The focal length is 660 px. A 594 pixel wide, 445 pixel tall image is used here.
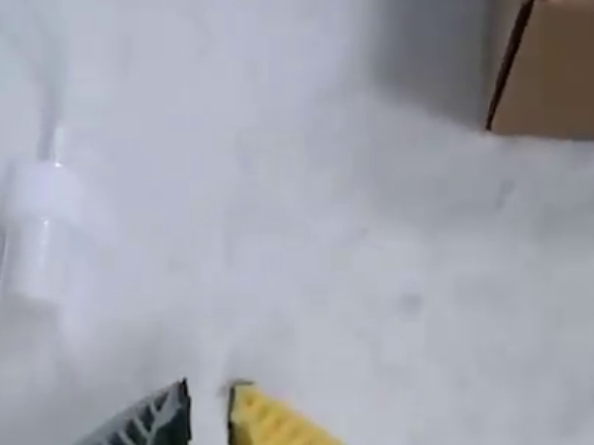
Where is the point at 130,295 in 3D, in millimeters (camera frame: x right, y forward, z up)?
(-46, 179, -20)

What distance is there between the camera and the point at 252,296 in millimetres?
175

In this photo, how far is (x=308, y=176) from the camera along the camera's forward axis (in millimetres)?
190

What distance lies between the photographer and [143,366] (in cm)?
17.0

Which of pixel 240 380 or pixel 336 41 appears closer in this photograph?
pixel 240 380

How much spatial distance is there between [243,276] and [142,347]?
0.033m

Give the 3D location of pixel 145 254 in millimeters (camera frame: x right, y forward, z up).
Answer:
(-43, 184, -9)

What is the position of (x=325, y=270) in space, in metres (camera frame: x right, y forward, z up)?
(0.007, 0.177, -0.013)

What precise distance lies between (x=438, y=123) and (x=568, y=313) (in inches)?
2.51

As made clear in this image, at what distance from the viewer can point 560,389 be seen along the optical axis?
159 mm

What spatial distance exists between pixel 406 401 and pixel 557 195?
70 mm

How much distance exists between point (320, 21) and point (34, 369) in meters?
0.140

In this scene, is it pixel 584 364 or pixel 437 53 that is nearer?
pixel 584 364

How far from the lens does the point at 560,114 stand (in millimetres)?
189

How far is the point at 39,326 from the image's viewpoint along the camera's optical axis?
178 millimetres

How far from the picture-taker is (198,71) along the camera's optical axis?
0.701ft

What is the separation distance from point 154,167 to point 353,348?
0.080m

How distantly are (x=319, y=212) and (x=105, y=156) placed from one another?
69 millimetres

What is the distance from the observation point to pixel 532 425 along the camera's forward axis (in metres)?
0.156

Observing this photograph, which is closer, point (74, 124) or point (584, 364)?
point (584, 364)

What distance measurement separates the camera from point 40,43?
230 mm
